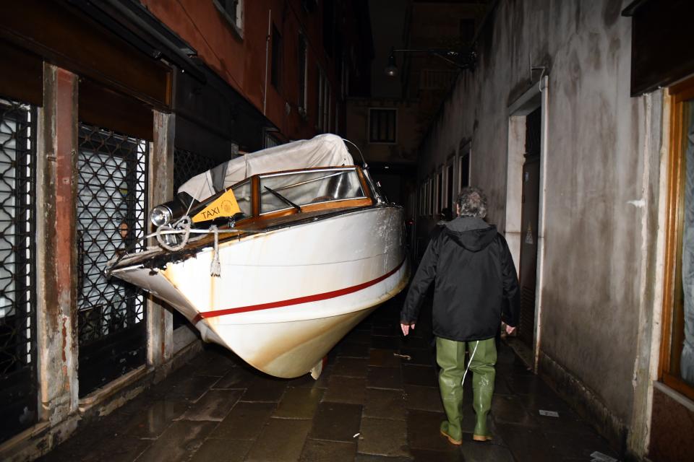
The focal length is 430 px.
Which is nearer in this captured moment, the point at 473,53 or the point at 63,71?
the point at 63,71

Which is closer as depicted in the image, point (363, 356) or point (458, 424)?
point (458, 424)

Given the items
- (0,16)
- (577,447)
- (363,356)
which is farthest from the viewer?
(363,356)

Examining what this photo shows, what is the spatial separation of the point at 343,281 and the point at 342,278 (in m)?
0.05

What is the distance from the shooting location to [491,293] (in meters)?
2.98

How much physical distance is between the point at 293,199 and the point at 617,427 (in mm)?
3227

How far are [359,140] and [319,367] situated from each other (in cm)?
1571

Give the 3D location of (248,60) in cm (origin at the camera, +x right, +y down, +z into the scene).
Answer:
(-158, -273, 688)

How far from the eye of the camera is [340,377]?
439 cm

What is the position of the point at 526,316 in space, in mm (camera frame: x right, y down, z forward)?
(2184, 1042, 5234)

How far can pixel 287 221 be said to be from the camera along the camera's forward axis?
10.7ft

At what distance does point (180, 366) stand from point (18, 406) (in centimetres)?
200

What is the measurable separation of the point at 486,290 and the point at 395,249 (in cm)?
211

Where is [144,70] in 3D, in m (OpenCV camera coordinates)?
(-1.87, -1.49, 3.98)

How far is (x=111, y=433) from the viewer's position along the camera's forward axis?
3.25 metres

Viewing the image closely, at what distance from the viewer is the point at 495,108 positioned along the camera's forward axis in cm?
624

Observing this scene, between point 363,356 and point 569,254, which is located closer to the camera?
point 569,254

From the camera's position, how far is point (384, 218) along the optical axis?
4.30m

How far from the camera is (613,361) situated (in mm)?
3037

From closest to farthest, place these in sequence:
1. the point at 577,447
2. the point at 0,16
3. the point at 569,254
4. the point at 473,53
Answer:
the point at 0,16, the point at 577,447, the point at 569,254, the point at 473,53

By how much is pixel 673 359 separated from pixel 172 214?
3.51 meters

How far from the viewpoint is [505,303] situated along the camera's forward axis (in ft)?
10.2

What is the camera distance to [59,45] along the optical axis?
296 centimetres
